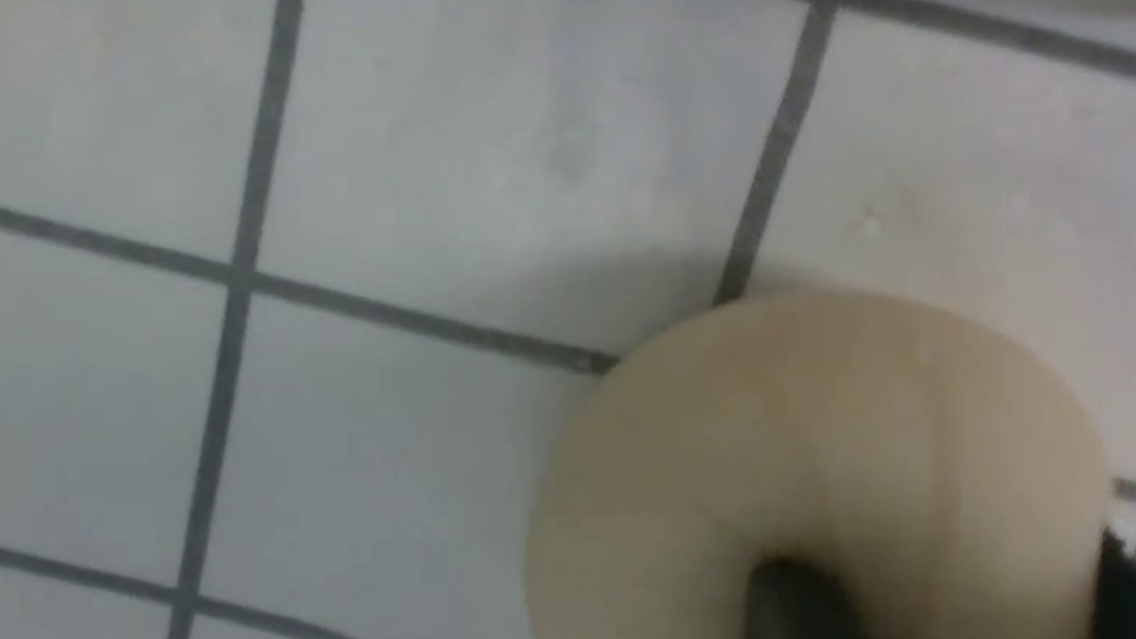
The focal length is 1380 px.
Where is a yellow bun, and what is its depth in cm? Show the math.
Position in the image: (829, 428)
Edges: (526, 573), (1094, 573)
Size in the image = 1094 − 526 = 568 px
Physical size ≈ 4.9 cm
Depth = focal length × physical size ÷ size in the image = 1380 × 4.9 ÷ 568 = 11.9 cm
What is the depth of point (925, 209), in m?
0.13
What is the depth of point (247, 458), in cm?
14.9
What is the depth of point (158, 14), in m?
0.13
